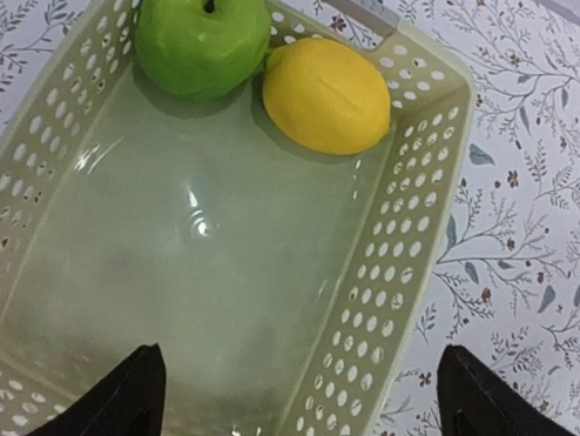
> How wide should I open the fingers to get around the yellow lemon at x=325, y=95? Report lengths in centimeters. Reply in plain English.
Edge to edge, the yellow lemon at x=325, y=95 spans 7.6 cm.
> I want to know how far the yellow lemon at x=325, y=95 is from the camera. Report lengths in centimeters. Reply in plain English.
Along the camera's viewing axis, the yellow lemon at x=325, y=95 is 22.0 cm out.
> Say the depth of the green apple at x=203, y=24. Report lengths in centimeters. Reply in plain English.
The camera sees the green apple at x=203, y=24 at a depth of 19.3 cm.
